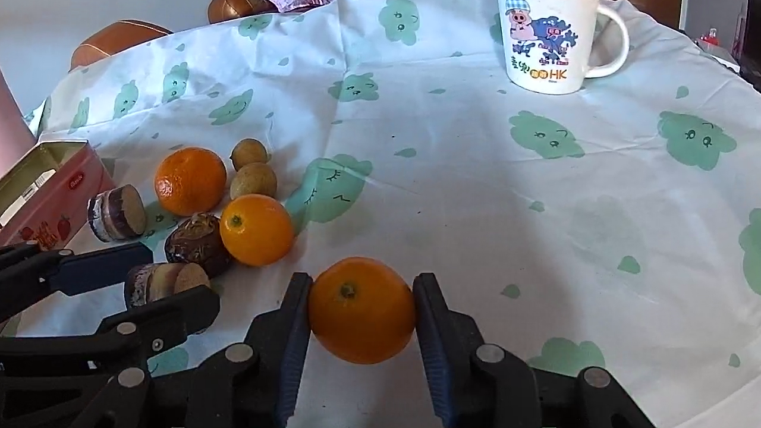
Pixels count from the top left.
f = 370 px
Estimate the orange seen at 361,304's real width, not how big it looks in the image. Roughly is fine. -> 0.03 m
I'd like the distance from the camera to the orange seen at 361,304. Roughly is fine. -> 0.10 m
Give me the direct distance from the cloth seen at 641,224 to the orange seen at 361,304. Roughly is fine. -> 0.16 m
